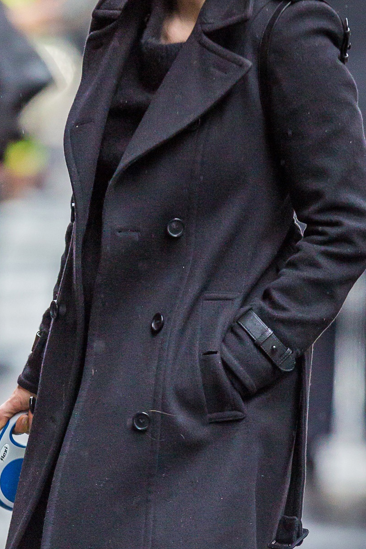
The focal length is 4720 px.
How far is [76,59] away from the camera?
27661 millimetres

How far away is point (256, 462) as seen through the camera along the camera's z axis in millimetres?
7721

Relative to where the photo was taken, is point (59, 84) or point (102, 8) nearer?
point (102, 8)

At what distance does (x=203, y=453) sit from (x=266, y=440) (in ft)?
0.46

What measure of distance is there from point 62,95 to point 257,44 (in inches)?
659

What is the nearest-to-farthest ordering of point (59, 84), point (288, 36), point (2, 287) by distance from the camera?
point (288, 36)
point (59, 84)
point (2, 287)

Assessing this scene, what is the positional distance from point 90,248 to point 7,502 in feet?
3.30

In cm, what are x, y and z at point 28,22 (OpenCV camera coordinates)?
(-70, -114, 2131)

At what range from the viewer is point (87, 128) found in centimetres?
789

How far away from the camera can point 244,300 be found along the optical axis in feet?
25.3

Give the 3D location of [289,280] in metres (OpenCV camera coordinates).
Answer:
(0.17, 0.01, 7.63)

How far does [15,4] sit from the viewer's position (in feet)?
71.2

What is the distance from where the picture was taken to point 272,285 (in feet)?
25.1

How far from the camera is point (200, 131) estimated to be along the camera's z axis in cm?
772

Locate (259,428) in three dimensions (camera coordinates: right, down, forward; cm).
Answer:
(13, 25, 772)

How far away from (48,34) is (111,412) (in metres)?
15.3

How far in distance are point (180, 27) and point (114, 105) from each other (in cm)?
17

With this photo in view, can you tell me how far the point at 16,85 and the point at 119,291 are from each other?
5.33 meters

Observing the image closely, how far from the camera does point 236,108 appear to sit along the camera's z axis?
7724 millimetres

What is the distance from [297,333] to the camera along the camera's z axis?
760 cm

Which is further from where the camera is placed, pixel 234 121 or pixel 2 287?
pixel 2 287

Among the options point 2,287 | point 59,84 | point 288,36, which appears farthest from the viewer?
point 2,287

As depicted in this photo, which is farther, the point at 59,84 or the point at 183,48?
the point at 59,84
